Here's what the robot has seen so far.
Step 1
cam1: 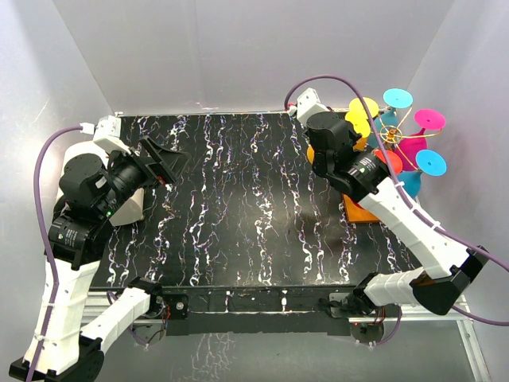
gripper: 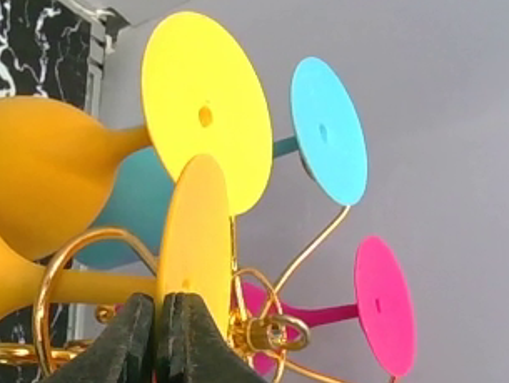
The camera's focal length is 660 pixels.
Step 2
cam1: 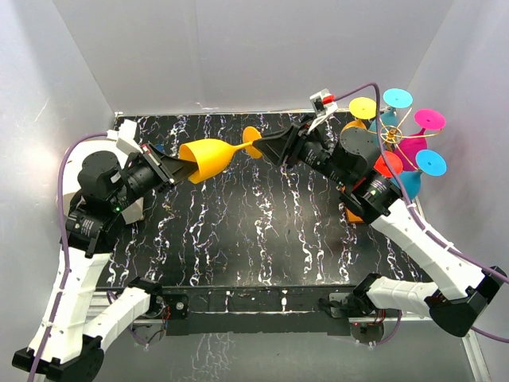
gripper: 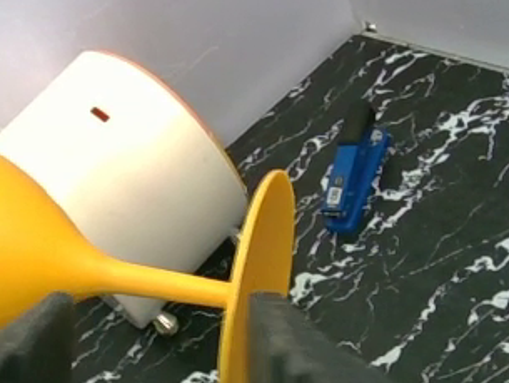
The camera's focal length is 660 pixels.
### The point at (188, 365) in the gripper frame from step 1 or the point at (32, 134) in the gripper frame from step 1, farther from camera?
the point at (32, 134) in the gripper frame from step 1

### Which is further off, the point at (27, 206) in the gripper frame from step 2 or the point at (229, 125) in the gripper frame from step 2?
the point at (229, 125) in the gripper frame from step 2

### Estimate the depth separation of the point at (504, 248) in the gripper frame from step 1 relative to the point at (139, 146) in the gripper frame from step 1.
19.3 cm

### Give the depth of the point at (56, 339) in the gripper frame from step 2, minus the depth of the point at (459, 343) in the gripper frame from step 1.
-32.5 cm

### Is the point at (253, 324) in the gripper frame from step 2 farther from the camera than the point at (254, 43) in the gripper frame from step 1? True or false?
false

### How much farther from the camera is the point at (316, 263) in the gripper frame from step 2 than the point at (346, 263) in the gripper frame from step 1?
17.5 cm

